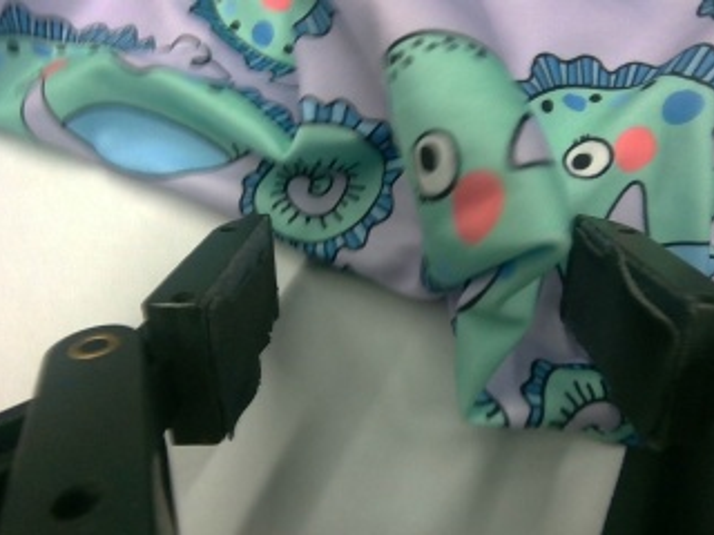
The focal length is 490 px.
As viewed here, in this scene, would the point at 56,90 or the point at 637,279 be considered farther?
the point at 56,90

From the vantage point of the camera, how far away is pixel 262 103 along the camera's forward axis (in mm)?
115

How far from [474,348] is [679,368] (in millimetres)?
34

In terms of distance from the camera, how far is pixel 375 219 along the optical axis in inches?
4.25

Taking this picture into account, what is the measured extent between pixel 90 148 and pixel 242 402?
79 millimetres

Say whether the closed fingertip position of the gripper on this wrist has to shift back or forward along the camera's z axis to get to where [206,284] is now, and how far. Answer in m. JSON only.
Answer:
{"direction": "back", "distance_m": 0.035}

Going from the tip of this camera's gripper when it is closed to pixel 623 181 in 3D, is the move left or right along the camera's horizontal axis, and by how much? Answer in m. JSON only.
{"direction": "right", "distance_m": 0.040}

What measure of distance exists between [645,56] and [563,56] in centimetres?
1.9

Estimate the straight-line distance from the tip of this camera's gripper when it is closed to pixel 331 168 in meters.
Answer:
0.033

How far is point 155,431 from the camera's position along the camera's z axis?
0.060 metres

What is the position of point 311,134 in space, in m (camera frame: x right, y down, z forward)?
(-0.010, -0.029, 0.105)

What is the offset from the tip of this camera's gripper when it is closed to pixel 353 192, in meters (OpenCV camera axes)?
(-0.018, -0.019, -0.001)

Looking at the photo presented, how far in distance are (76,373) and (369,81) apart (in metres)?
0.078

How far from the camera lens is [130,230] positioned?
0.125 meters

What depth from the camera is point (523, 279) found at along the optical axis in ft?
0.285

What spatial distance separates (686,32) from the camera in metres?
0.106

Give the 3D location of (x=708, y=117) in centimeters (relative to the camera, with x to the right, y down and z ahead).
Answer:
(7.5, -3.2, 9.8)

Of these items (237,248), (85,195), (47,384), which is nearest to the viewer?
(47,384)

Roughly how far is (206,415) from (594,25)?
0.377 ft

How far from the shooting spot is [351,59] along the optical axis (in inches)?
4.23

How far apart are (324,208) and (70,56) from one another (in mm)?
73

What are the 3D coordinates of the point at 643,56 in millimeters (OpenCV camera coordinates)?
(65, -48, 105)

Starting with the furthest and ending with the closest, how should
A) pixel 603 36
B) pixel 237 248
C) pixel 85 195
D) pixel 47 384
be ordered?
1. pixel 85 195
2. pixel 603 36
3. pixel 237 248
4. pixel 47 384

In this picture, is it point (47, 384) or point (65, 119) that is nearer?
point (47, 384)

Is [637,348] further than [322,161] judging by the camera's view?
No

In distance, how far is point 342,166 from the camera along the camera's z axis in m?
0.109

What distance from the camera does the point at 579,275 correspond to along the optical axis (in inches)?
3.59
